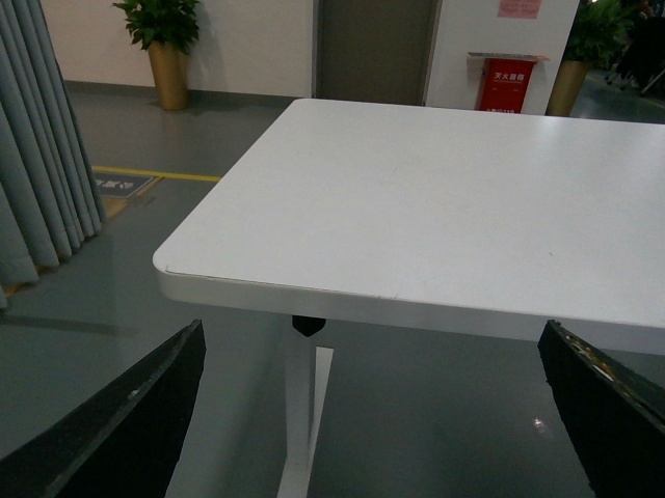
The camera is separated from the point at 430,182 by four hundred ninety-five millimetres.
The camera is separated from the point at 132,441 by seventy-one millimetres.
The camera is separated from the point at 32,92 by one thousand three hundred eighty-five millimetres.
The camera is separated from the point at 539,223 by four hundred eighteen millimetres.
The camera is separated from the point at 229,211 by three hundred ninety-nine millimetres.
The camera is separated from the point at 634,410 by seventy-two millimetres.
